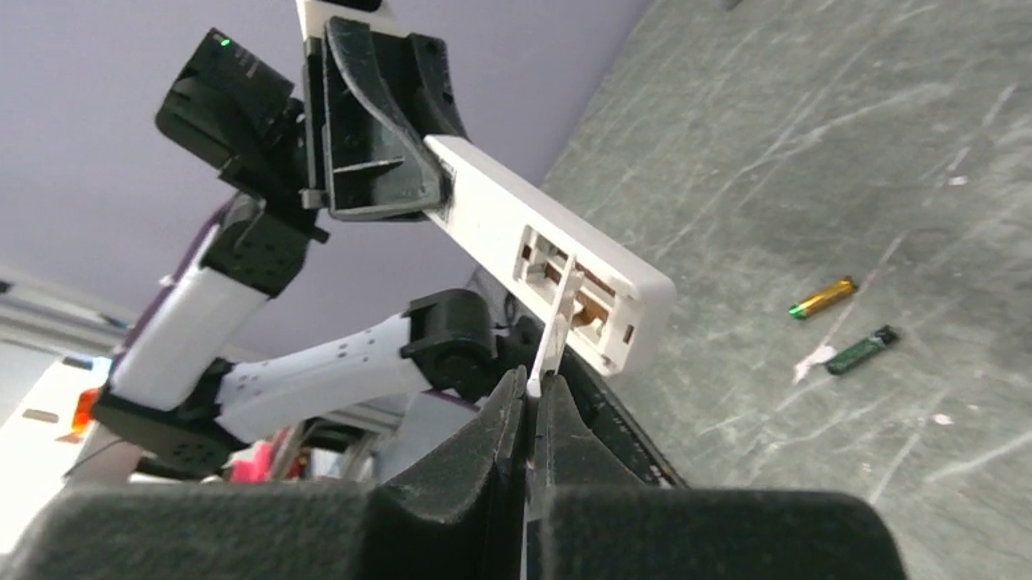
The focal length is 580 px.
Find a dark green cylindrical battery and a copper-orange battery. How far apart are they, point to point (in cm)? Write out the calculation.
Dark green cylindrical battery: pixel (873, 344), depth ≈ 33.4 cm
Copper-orange battery: pixel (830, 295), depth ≈ 36.8 cm
Gap across the image ≈ 3.1 cm
Depth gap = 36.8 − 33.4 = 3.4 cm
Straight-line distance = √(gap across the image² + depth gap²) = √(3.1² + 3.4²) = 4.6 cm
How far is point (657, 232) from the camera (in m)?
0.547
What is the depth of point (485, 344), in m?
0.512
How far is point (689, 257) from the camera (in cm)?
49.9
